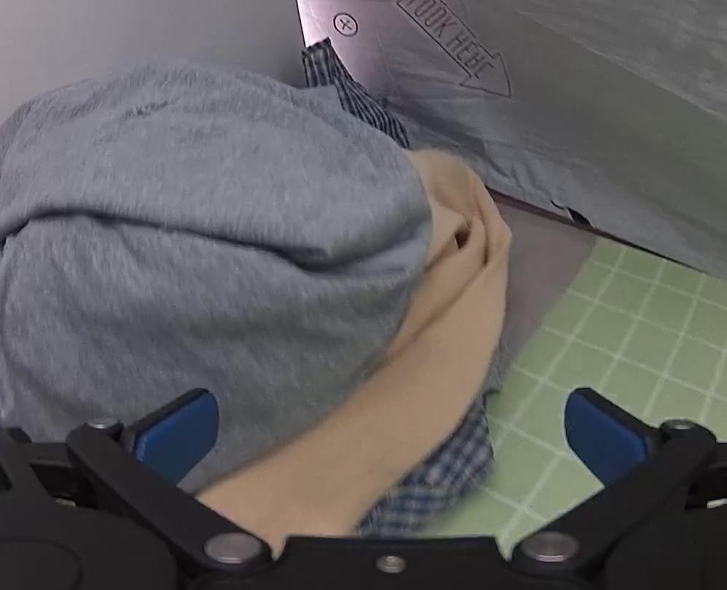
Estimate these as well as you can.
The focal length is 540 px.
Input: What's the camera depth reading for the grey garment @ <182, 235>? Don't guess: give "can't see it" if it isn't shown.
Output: Around 8.3 inches.
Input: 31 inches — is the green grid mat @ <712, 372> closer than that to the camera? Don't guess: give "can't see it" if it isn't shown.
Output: yes
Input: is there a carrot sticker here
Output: no
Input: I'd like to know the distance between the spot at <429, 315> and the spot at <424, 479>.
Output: About 3.5 inches.
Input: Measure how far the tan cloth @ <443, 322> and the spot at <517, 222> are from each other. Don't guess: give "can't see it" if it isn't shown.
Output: They're about 9.2 inches apart.
